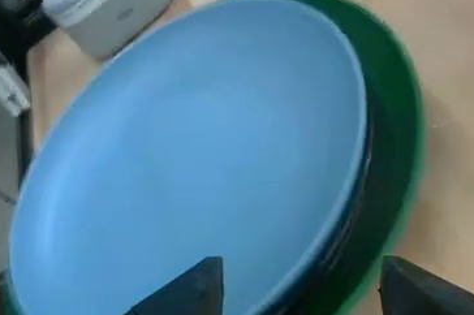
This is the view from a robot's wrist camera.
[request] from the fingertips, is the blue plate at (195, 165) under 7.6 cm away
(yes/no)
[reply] No
